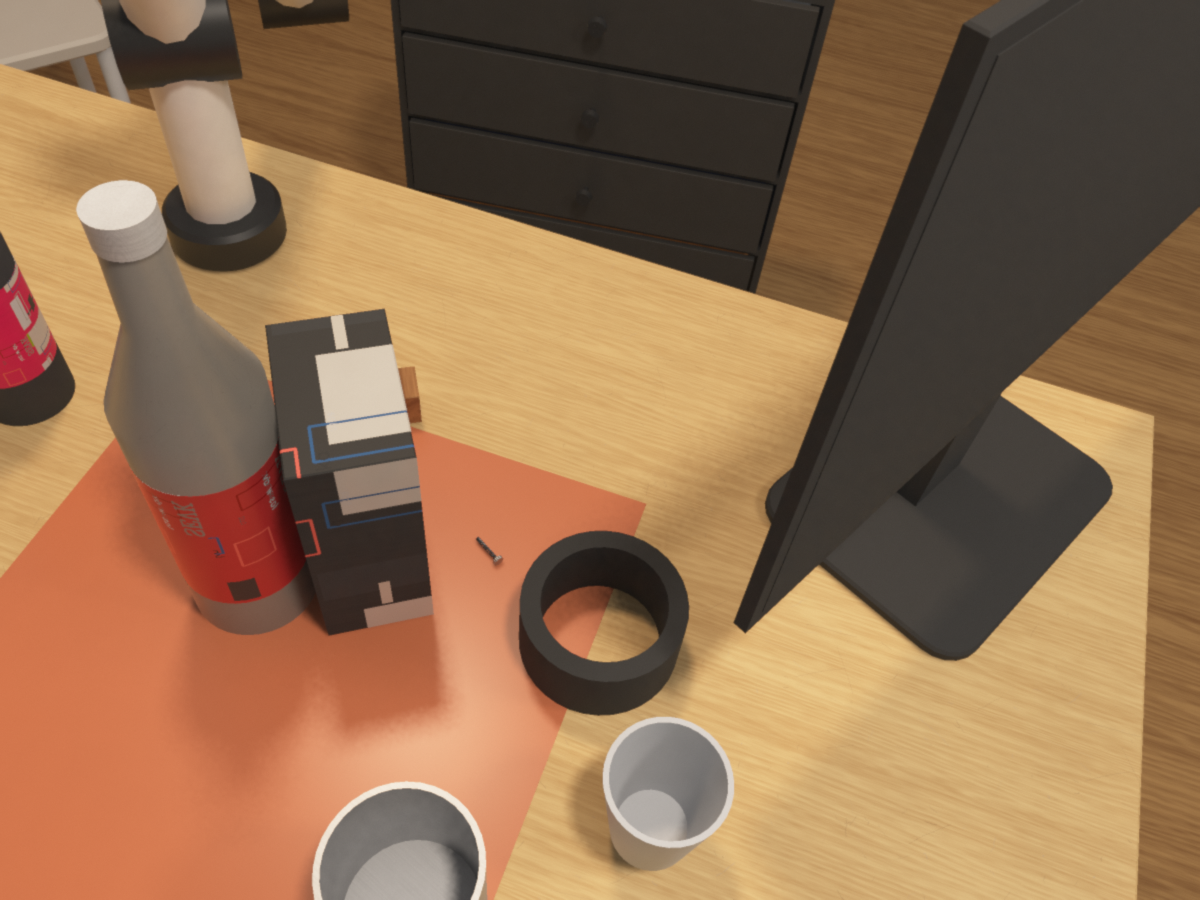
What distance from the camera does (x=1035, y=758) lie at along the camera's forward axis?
62.3cm

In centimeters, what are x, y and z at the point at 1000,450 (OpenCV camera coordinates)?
(29.1, 0.0, 75.2)

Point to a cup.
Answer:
[665, 791]

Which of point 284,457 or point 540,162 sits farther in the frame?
point 540,162

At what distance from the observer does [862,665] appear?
65.1cm

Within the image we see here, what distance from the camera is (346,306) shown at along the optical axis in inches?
31.57

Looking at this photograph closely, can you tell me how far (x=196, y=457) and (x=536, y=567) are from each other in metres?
0.212

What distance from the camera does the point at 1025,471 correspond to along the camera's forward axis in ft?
2.435

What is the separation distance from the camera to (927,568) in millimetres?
686

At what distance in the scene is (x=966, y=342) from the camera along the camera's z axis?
1.478 feet

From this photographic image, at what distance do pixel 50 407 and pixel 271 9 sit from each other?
400 mm

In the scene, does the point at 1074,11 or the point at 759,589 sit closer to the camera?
the point at 1074,11

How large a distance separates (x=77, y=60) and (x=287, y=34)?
57.9cm

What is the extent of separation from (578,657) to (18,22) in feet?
5.437

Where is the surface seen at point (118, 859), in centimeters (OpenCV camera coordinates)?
(-25.5, 21.7, 54.9)

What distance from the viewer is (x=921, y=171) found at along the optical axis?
0.943ft

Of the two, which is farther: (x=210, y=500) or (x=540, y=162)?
(x=540, y=162)

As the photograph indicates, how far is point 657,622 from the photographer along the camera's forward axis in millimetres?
651
